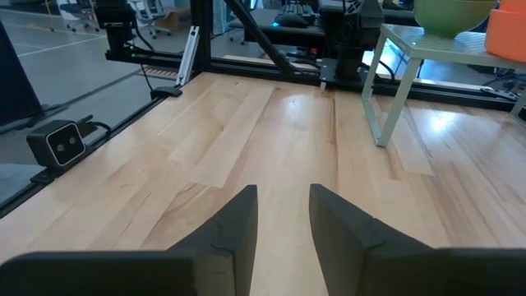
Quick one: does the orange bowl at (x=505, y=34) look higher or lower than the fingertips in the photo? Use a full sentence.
In the photo, the orange bowl at (x=505, y=34) appears higher than the fingertips.
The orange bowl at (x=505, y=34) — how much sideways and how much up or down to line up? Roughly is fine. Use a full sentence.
Aligning the claw with the orange bowl at (x=505, y=34) in the tool frame takes 301 mm to the right and 74 mm up.
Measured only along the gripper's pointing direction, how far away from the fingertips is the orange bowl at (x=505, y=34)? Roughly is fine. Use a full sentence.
In the gripper's forward direction, the gap from the tips to the orange bowl at (x=505, y=34) measures 275 mm.
